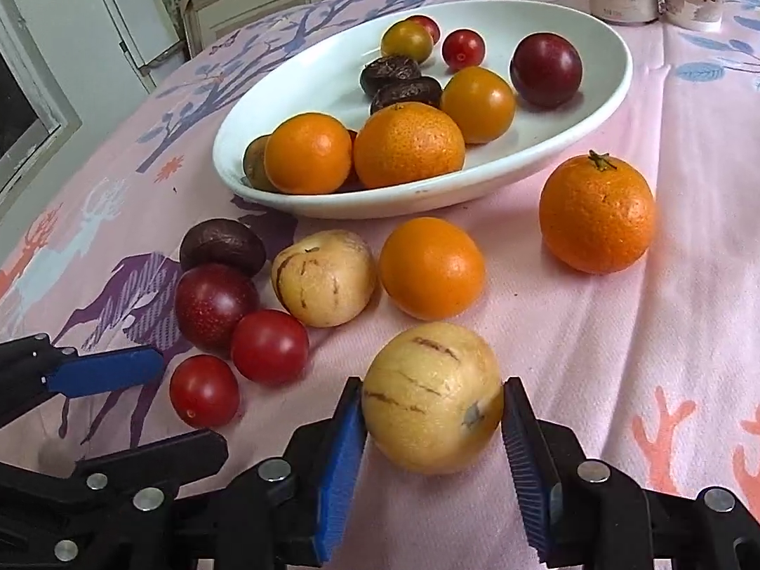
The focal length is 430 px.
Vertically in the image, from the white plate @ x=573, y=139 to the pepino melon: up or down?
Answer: down
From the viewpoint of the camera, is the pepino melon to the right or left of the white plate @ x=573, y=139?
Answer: left
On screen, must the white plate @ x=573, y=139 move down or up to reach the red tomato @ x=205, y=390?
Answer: down
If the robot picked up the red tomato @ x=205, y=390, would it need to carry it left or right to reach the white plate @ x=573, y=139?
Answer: right
